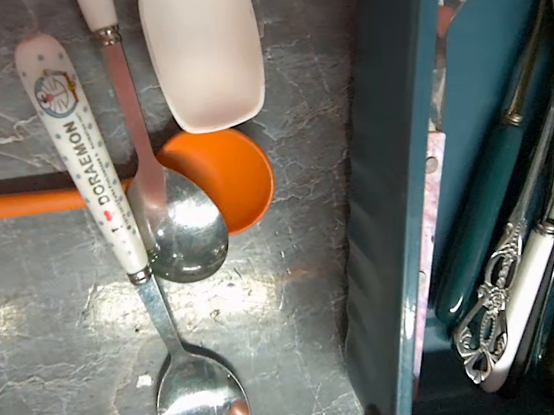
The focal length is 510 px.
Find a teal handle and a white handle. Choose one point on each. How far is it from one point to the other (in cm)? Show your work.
Teal handle: at (484, 194), depth ≈ 21.0 cm
White handle: at (46, 66), depth ≈ 15.0 cm
Difference in the image plane ≈ 16.6 cm
Depth difference = 21.0 - 15.0 = 6.0 cm
Straight-line distance = sqrt(difference in the image plane^2 + depth difference^2) = sqrt(16.6^2 + 6.0^2) = 17.7 cm
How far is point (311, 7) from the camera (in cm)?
19.0
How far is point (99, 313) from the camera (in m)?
0.198
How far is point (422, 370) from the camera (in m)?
0.229
